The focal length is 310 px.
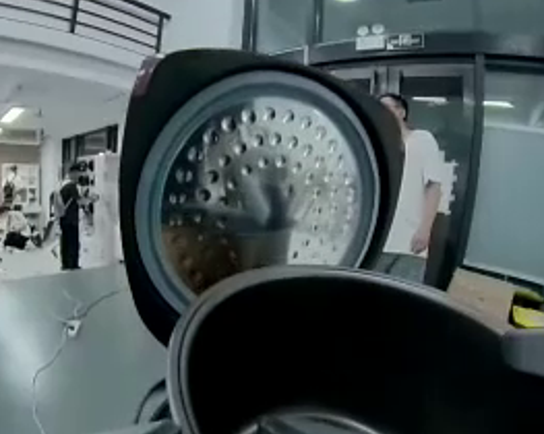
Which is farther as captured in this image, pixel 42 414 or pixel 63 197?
pixel 63 197

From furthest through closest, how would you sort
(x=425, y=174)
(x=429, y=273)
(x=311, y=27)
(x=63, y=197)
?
(x=63, y=197), (x=311, y=27), (x=429, y=273), (x=425, y=174)

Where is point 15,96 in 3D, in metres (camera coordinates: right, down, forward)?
(-3.481, -1.883, 3.458)

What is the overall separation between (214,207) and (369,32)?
3.339 metres

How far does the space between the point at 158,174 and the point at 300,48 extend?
3.630 metres

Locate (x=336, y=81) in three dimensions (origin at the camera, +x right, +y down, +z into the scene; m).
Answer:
(0.052, -0.108, 0.249)

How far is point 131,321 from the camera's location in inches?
87.76

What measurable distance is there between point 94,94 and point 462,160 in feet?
14.005

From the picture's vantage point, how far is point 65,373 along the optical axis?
1.396m

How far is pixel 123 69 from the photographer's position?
3.452m

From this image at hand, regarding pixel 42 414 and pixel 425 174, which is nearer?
pixel 42 414

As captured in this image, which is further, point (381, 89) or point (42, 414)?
point (381, 89)

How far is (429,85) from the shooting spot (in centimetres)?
272.1

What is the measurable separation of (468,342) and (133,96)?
24.5 centimetres

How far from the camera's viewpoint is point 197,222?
23.3cm

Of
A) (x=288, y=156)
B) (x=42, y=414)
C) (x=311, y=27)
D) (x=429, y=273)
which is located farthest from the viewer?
(x=311, y=27)

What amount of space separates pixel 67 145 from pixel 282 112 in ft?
24.580

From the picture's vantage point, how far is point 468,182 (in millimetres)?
2552

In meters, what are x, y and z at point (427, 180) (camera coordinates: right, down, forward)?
(0.899, -0.225, 1.790)

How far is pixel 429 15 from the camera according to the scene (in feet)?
8.914

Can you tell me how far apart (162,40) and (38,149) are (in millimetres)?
4235

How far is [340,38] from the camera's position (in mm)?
3242

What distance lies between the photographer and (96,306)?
7.924ft
